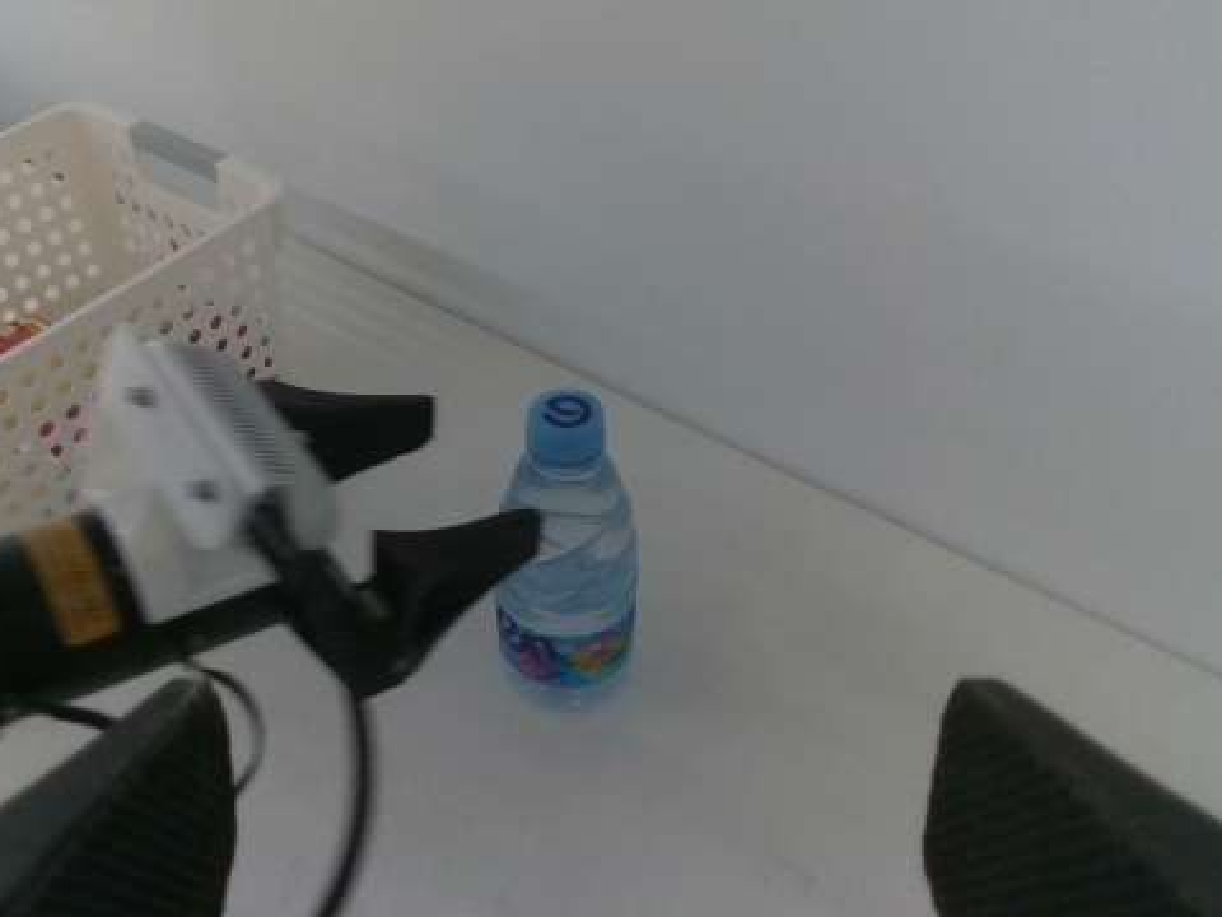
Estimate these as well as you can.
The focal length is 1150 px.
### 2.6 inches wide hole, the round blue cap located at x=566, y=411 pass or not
yes

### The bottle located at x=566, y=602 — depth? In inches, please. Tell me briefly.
Approximately 19.3 inches.

